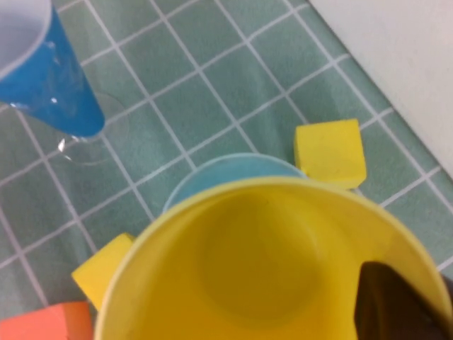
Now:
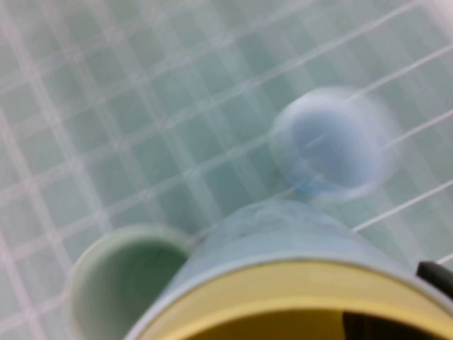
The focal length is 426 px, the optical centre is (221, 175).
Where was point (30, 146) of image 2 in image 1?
out of view
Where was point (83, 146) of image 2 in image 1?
out of view
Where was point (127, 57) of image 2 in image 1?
out of view
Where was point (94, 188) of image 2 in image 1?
out of view
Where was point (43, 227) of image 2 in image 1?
out of view
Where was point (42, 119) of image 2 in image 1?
out of view
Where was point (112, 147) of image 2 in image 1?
out of view
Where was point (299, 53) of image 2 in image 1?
out of view
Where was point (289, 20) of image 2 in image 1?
out of view
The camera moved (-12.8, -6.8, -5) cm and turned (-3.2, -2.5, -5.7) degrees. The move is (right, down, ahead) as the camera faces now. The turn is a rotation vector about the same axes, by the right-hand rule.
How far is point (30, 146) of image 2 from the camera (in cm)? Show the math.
In image 1: out of view, so can't triangulate
Depth by eye ~ 36.7 cm
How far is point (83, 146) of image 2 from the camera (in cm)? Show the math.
In image 1: out of view, so can't triangulate
Depth by eye ~ 36.6 cm
